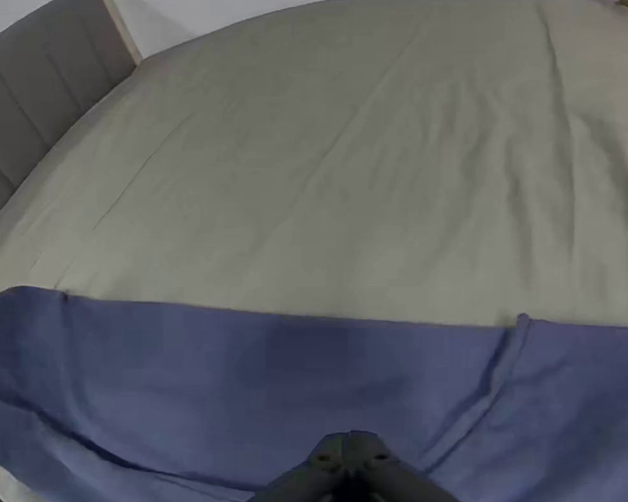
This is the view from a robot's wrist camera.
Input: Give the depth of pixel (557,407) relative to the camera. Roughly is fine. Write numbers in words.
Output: Fourteen centimetres
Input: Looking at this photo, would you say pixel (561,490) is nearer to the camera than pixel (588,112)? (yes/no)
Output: Yes
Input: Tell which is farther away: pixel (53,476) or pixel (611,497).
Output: Pixel (53,476)
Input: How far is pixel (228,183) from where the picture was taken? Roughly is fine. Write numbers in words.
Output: Thirty-five centimetres
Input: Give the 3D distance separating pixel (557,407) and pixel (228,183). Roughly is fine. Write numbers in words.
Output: Thirty-three centimetres
